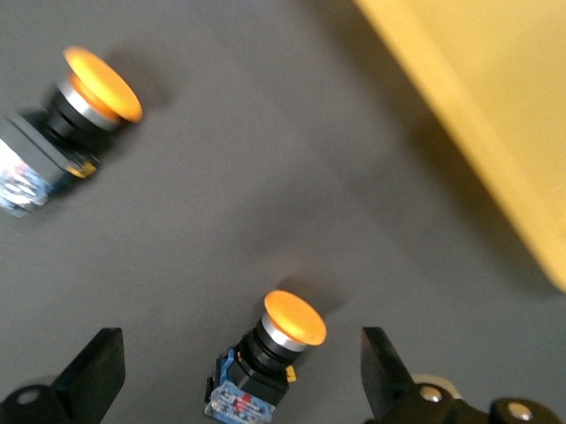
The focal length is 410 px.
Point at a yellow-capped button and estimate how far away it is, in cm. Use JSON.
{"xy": [292, 315], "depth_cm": 21.0}
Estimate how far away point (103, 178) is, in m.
0.215
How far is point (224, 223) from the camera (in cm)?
22.7
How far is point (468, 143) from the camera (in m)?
0.199
